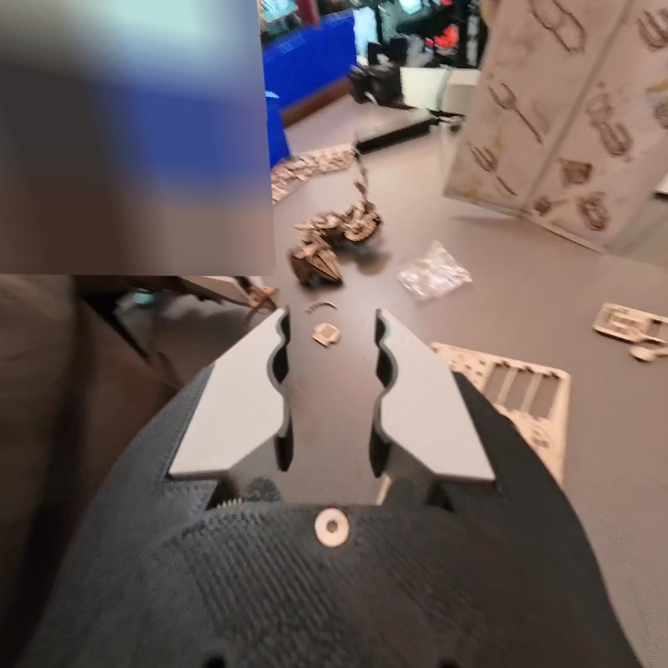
How far do you reckon pixel column 467, row 365 is from pixel column 629, row 405, in centimeters? Answer in a sentence.
I'd say 9.2 centimeters.
Tell me the distance from the viewpoint to pixel column 505, row 52. I need it in centimeters. Answer in a sentence.
Its depth is about 24.1 centimeters.
what is distance of pixel column 629, row 405 to the camera
I need it in centimeters. Tell me briefly.
Estimated at 17.2 centimeters.
Which sits in front relative to the camera, pixel column 94, row 305 or pixel column 339, row 503? Answer in a sentence.
Pixel column 339, row 503 is closest.
how far pixel column 94, row 305 from pixel column 614, row 622
I need it in centimeters. Tell me briefly.
Best guess: 48.3 centimeters.
How far is pixel column 614, row 622 from where the picture was taken, in centimeters? Tell me briefly.
Approximately 4.3 centimeters.
How far back from the lens is pixel column 430, row 88, in centimeters? Tell me briefly.
Looks like 59.5 centimeters.
